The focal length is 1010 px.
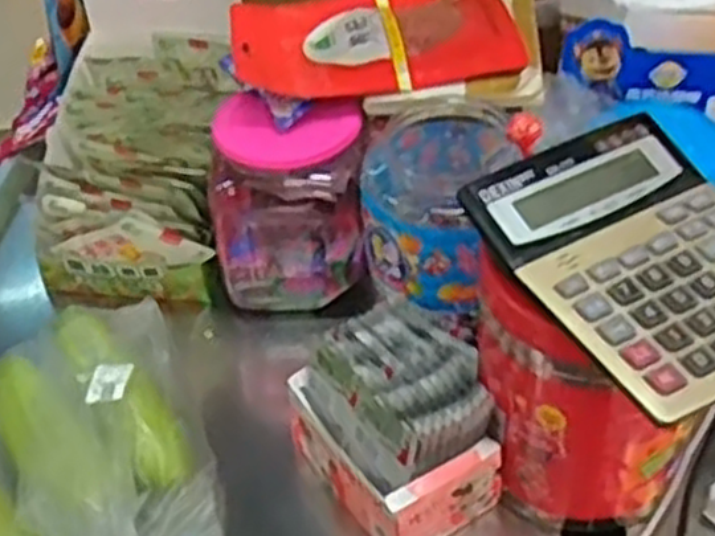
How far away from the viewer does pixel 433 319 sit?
712mm

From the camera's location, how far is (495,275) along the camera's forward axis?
0.603 meters

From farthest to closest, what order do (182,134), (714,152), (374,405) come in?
(182,134), (714,152), (374,405)

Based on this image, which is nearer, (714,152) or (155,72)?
(714,152)

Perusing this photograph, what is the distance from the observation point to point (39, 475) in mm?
670

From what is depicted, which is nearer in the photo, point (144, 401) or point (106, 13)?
point (144, 401)

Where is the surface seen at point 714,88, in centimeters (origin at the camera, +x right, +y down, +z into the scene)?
(27.4, -13.8, 79.5)

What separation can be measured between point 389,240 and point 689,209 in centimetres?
20.2

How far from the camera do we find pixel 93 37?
3.169 feet

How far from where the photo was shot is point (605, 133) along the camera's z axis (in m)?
0.637

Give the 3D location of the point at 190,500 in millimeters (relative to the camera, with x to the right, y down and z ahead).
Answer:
(-116, 162, 688)

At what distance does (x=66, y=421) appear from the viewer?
710 mm

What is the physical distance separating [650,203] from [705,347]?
10.5 centimetres

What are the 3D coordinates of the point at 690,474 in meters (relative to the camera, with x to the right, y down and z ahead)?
(0.230, 0.143, 0.702)

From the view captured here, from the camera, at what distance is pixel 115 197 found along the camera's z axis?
2.725 ft

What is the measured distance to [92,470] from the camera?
0.665 meters

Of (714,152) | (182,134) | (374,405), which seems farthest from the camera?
(182,134)

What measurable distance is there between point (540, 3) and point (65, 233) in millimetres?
458

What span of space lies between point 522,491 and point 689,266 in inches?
8.13

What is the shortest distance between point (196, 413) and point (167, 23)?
1.297 ft

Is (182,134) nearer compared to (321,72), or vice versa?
(321,72)

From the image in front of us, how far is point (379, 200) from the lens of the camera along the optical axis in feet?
2.297

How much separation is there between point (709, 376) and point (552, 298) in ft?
0.300
